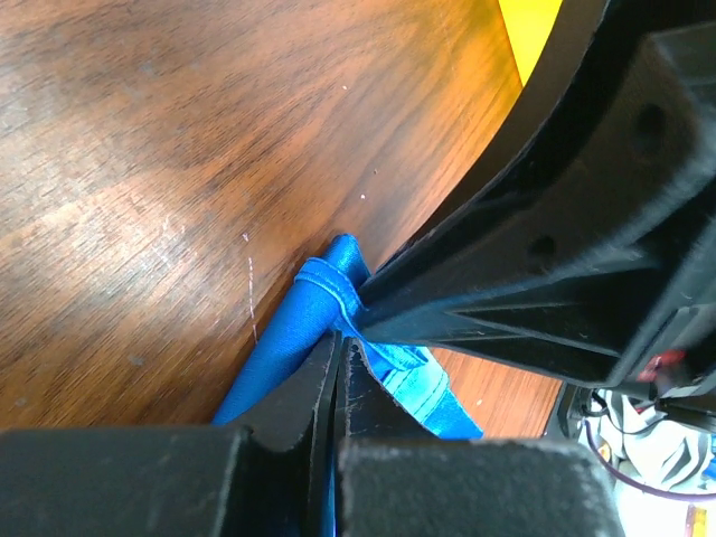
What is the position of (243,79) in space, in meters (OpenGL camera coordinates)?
(-0.033, 0.052, -0.116)

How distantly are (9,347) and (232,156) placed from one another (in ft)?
0.22

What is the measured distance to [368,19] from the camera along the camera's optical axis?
15.0cm

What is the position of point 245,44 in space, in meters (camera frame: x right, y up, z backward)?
(-0.032, 0.061, -0.115)

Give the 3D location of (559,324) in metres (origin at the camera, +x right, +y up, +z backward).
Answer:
(0.053, -0.014, -0.117)

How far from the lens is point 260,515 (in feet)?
0.15

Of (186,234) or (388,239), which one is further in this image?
(388,239)

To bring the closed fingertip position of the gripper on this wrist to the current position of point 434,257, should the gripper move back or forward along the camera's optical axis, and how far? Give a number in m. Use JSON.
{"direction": "back", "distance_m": 0.021}

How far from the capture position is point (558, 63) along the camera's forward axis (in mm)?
90

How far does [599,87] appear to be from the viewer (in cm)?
8.4

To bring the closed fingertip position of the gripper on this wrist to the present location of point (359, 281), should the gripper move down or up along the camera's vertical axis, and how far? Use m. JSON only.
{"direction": "up", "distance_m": 0.021}

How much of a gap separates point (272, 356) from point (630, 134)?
10.1 cm

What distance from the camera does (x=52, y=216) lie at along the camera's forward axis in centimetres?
8.8

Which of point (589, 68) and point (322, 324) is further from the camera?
point (322, 324)

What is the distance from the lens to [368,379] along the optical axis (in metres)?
0.10

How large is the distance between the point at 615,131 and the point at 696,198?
16 millimetres

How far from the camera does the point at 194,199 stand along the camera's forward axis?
11.1 centimetres

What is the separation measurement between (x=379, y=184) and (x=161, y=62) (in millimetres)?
87

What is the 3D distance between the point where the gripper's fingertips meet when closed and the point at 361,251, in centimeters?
3.7

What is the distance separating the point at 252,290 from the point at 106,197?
4.6cm

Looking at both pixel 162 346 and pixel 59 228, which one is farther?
pixel 162 346

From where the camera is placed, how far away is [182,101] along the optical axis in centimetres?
10.5

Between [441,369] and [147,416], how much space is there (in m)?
0.12

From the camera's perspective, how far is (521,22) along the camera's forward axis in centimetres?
22.2

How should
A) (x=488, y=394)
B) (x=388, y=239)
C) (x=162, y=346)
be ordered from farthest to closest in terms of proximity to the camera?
(x=488, y=394)
(x=388, y=239)
(x=162, y=346)

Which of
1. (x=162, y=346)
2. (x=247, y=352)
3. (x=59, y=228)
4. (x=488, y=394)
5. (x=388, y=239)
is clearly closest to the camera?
(x=59, y=228)

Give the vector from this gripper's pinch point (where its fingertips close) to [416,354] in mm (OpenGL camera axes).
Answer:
(29, -8, -25)
